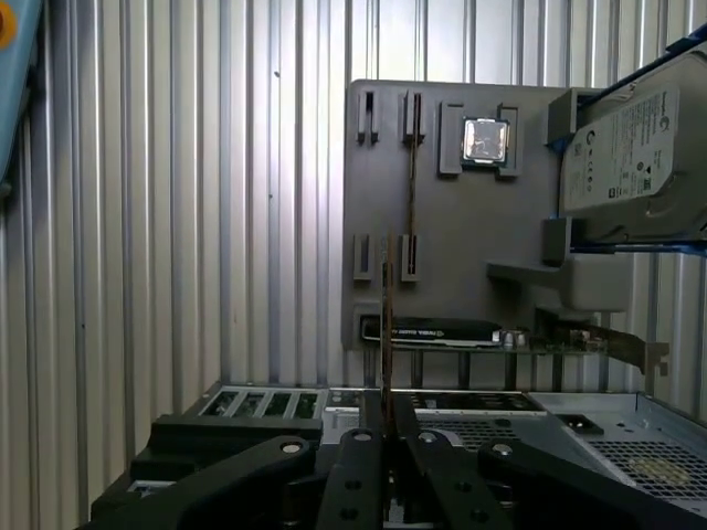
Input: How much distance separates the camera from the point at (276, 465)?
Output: 99 millimeters
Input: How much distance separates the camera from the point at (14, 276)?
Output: 350 millimeters
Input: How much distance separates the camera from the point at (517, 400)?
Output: 334 millimeters
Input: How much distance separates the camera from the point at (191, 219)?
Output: 350 millimeters
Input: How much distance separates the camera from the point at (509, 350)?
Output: 276 millimeters
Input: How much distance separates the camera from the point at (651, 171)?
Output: 243 millimeters
